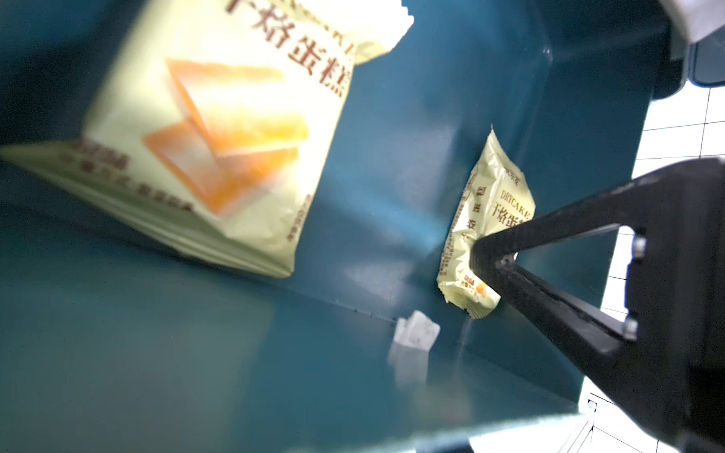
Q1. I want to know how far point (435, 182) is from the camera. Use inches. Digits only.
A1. 4.6

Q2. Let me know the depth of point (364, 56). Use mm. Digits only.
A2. 81

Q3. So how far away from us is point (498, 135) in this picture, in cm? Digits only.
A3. 14.7

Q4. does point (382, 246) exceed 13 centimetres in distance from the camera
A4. no

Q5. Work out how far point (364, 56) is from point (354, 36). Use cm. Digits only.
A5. 0.7

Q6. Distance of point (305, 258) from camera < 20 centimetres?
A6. yes

